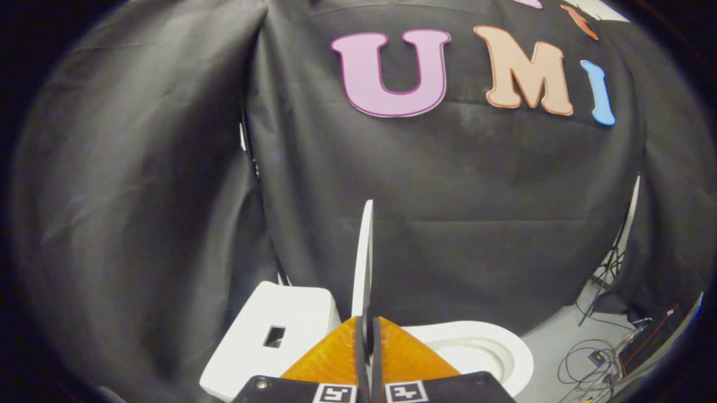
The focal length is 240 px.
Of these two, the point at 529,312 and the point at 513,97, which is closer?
the point at 513,97

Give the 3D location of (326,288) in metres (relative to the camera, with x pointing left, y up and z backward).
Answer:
(0.102, -0.300, -0.682)

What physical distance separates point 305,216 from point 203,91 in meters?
0.448

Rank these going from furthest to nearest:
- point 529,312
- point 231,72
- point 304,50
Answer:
point 529,312 → point 304,50 → point 231,72

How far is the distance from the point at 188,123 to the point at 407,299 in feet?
2.590

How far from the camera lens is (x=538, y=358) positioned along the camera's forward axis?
17.24 inches

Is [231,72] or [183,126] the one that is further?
[231,72]

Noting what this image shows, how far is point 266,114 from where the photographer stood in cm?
54.3

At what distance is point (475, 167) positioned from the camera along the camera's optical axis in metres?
0.559

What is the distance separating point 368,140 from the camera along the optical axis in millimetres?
578

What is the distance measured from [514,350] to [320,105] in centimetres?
85.7

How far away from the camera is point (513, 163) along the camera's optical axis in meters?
0.539

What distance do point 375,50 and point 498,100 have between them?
14.07 inches

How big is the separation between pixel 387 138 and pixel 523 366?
28.53 inches

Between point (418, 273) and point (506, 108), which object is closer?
point (506, 108)

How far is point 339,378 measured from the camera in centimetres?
6.9

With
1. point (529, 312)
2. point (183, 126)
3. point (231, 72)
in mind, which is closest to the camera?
point (183, 126)

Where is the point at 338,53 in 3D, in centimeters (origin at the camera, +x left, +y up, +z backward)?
(6.1, 46.1, -52.9)

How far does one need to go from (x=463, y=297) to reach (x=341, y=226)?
1.553ft

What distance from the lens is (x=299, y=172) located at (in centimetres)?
60.2

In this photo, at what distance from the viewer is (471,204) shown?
58.5 centimetres

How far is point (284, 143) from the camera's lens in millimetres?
568

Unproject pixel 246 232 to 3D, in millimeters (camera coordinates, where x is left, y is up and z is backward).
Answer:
(268, -81, -524)
